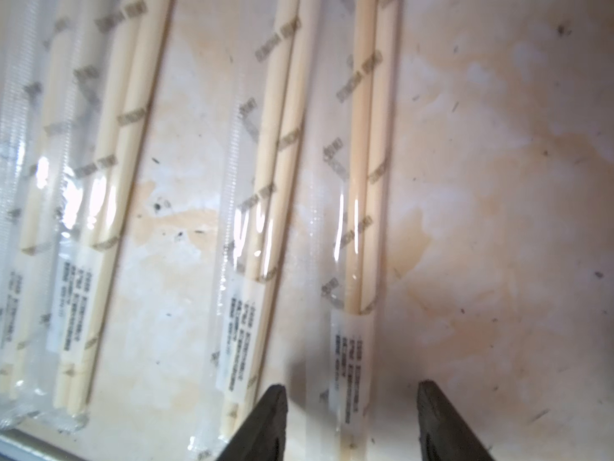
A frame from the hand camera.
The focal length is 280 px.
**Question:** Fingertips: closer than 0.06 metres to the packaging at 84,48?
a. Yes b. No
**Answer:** b

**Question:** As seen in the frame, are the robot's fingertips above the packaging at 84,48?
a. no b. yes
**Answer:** a

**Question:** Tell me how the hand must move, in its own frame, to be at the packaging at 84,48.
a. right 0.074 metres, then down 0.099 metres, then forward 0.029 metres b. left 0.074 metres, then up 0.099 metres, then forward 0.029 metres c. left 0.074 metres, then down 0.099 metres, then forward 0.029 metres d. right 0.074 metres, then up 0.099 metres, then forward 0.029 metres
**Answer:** b

